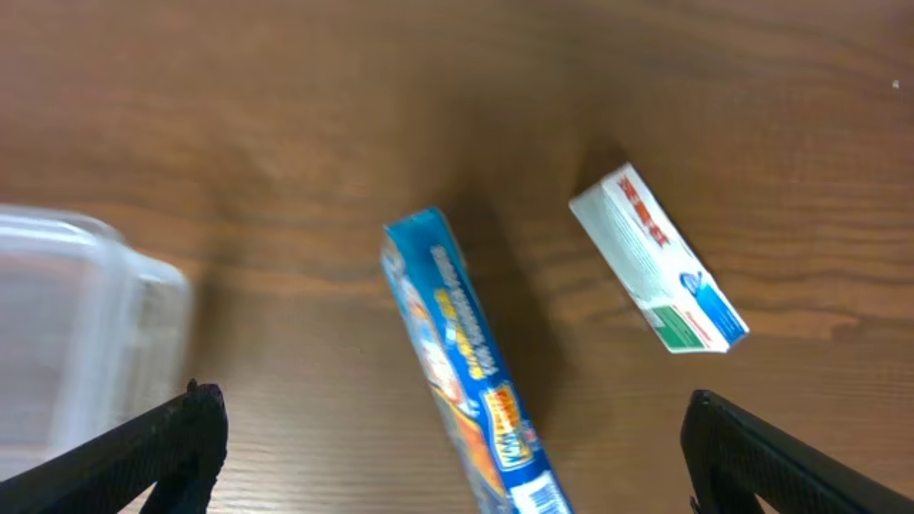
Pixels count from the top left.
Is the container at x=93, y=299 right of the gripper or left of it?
left
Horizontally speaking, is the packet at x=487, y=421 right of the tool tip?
yes
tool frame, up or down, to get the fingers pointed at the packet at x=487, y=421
down
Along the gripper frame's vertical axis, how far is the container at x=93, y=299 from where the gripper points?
down by 67 millimeters
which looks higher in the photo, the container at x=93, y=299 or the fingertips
the container at x=93, y=299
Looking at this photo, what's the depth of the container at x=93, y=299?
approximately 276 millimeters
